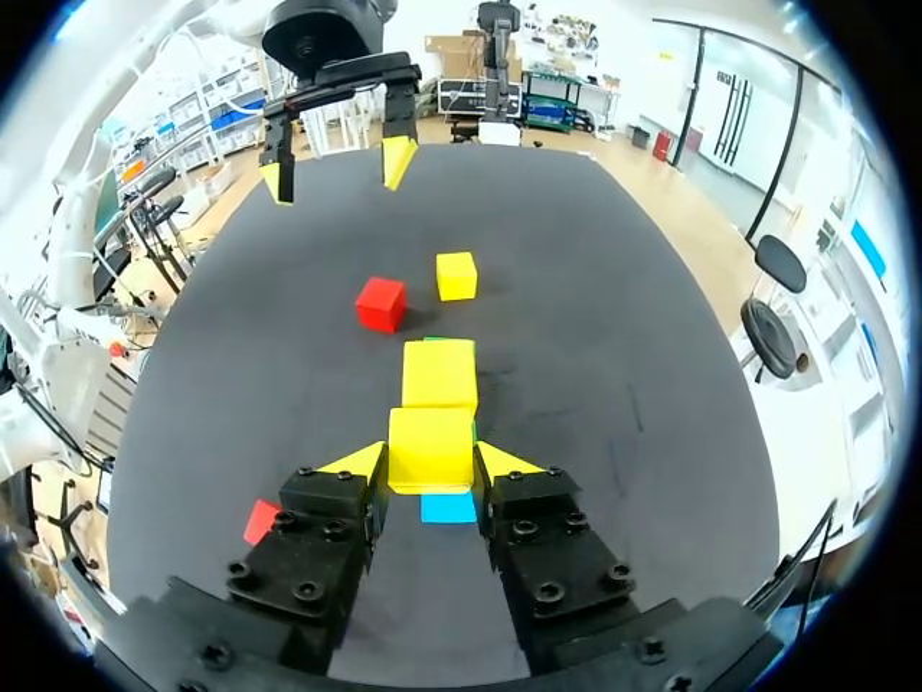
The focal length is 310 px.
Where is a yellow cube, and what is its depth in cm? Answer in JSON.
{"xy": [455, 270], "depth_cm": 24.8}
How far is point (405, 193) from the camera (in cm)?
38.1
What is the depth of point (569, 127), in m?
2.937
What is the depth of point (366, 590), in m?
0.132
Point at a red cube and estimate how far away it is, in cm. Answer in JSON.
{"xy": [382, 299], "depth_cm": 23.0}
